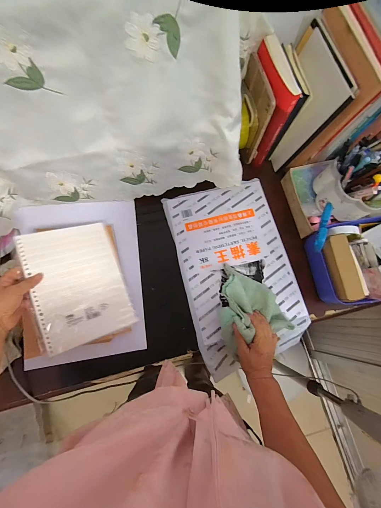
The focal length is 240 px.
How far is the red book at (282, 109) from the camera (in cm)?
57.2
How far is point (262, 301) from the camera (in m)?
0.505
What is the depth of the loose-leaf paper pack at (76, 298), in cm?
52.0
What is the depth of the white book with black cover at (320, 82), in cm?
56.7
